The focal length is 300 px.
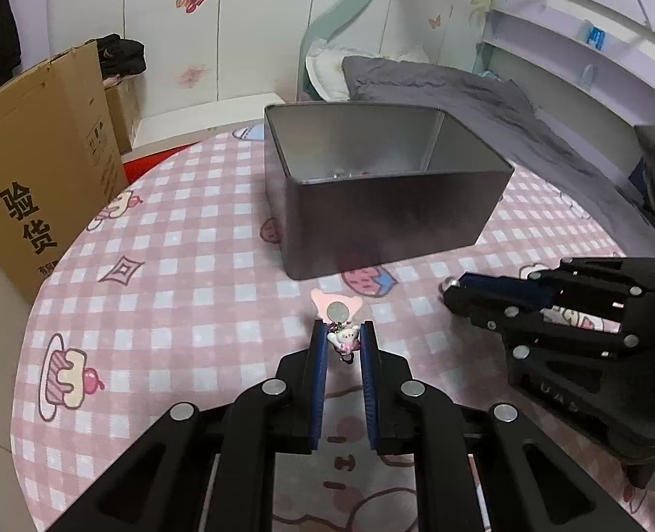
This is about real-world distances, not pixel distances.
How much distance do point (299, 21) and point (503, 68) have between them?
1265 mm

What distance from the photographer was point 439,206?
15.7 cm

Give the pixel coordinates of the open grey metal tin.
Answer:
(381,213)

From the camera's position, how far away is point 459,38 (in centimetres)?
124.2

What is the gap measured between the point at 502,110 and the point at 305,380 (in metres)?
1.418

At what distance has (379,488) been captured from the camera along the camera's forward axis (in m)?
0.102

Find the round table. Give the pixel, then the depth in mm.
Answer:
(156, 306), 148 mm

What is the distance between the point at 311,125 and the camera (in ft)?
0.633

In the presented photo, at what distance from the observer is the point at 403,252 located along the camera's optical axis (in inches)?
7.09

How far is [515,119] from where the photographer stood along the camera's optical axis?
99.2 centimetres

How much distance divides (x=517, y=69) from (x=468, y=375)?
76.02 inches

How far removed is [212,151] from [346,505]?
28.1cm

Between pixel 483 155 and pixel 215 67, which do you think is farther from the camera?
pixel 215 67

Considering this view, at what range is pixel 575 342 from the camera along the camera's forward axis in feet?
0.286

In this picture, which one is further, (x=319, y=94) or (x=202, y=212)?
(x=319, y=94)

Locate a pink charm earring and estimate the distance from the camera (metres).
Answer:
(340, 316), 0.131 metres

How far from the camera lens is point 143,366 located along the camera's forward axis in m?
0.125

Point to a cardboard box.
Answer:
[34, 164]

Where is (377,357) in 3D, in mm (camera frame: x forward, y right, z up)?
(94, 16, -29)

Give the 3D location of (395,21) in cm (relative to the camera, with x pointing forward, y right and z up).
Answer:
(109.1, 31.1, 118.8)

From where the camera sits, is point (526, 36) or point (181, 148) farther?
point (526, 36)
